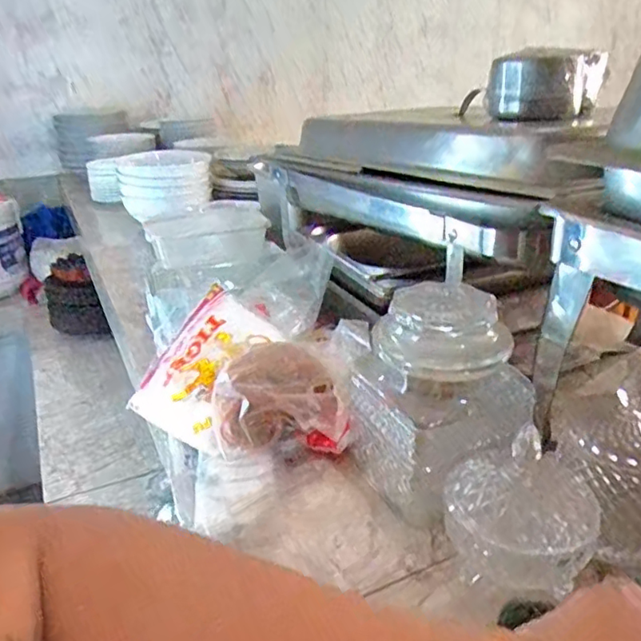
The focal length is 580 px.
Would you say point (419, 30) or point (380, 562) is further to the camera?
point (419, 30)

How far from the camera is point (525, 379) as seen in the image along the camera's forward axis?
423 mm

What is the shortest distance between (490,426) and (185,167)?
0.99 meters

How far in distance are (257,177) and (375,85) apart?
5.282 ft

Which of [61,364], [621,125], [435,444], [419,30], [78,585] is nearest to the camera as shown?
[78,585]

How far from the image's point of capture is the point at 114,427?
1066 millimetres

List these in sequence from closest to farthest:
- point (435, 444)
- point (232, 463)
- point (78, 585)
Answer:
1. point (78, 585)
2. point (435, 444)
3. point (232, 463)

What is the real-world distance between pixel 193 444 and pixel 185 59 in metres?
1.80

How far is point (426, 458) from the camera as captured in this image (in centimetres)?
41.4

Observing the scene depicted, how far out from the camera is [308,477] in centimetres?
48.8

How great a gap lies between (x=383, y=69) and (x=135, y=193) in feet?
5.00

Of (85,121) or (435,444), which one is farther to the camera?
(85,121)

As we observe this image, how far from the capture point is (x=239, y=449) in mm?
494

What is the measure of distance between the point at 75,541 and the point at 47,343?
47.70 inches

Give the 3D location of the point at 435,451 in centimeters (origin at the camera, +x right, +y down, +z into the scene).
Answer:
(8.2, 9.4, 41.4)

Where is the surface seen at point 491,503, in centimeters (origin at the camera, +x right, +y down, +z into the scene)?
(10.6, 11.3, 35.9)

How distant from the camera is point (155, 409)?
1.885 feet

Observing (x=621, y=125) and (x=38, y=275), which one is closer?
(x=621, y=125)

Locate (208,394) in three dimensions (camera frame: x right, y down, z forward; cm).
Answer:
(-10.5, 6.9, 54.1)

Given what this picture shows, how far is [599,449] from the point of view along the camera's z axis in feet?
1.27

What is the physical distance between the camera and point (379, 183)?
601 mm

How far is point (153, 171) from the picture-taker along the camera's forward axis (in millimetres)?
1221

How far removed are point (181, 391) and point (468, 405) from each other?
288 mm
